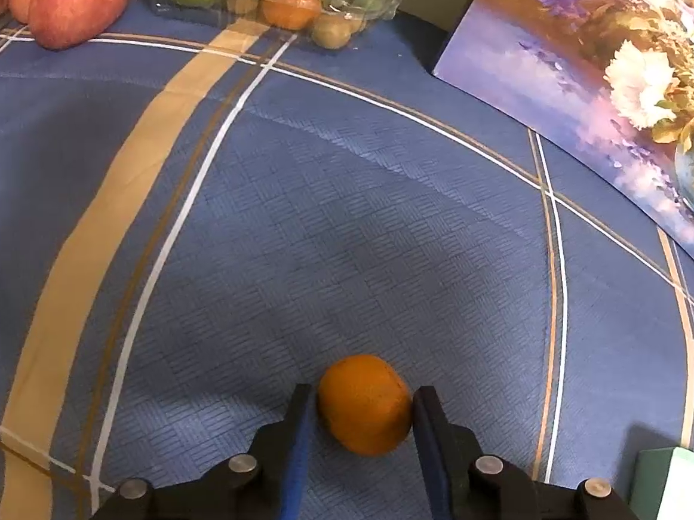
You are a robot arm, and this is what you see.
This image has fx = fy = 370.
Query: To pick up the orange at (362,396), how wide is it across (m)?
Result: 0.033 m
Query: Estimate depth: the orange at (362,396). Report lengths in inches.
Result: 4.3 in
